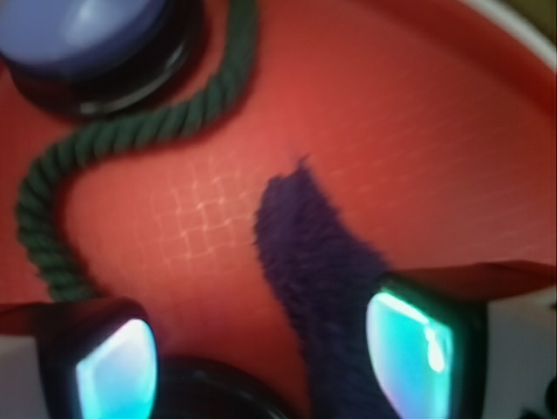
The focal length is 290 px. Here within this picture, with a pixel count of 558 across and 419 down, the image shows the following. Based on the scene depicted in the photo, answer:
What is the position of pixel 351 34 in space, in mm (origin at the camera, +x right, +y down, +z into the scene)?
(38, -79, 122)

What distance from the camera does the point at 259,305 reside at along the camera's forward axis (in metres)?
0.103

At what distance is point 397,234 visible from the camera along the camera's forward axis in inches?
4.24

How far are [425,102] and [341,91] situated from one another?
0.036 metres

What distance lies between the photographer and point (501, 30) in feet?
0.359

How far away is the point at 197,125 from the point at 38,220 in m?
0.067

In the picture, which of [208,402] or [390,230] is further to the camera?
[390,230]

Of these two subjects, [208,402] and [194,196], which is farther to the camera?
[194,196]

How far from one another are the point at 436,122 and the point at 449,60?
0.033 metres

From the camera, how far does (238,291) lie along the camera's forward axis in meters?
0.104

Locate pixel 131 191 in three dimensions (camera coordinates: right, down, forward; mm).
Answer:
(-52, -9, 110)

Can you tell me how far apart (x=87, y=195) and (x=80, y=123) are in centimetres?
3.1

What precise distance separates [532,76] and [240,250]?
14.8 cm

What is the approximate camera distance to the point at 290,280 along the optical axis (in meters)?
0.103

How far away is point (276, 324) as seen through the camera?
102mm

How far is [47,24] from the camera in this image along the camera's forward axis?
8.9cm

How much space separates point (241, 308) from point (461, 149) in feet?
0.355

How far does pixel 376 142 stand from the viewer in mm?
114

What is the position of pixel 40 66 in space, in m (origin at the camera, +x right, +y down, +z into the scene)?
(-0.077, -0.050, 0.090)

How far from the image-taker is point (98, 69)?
0.096 metres
